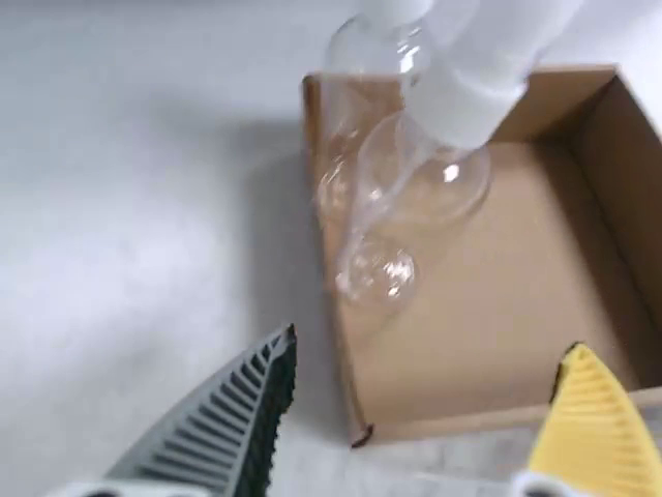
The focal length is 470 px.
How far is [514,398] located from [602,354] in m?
0.049

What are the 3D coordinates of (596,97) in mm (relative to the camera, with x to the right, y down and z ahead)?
(134, -77, 238)

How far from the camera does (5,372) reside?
7.16 inches

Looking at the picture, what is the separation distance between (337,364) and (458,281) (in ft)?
0.233

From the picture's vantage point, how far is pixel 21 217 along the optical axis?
0.211 meters

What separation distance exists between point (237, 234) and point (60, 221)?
7.9 cm

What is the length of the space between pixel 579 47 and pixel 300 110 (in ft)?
0.641

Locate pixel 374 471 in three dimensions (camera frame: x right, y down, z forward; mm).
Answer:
(16, 86, 182)

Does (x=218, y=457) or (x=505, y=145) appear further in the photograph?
(x=505, y=145)

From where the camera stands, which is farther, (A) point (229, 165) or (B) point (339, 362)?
(A) point (229, 165)

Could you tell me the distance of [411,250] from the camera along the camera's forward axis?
0.740 feet

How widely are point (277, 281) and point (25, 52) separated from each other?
7.57 inches

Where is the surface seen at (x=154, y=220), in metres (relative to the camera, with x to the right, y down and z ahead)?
(-0.083, -0.014, 0.218)

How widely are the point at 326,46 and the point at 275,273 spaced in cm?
15.2

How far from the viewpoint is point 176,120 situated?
0.244 m

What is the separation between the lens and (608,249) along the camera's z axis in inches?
9.34

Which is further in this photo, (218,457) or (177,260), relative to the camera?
(177,260)

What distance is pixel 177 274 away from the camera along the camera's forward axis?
0.207 meters

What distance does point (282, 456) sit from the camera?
0.180 metres

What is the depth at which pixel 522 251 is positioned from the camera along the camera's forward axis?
233 millimetres

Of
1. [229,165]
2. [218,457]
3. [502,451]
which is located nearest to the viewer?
[218,457]

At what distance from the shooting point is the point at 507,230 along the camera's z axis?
237 mm

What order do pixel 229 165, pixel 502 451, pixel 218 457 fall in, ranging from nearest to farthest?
pixel 218 457 → pixel 502 451 → pixel 229 165
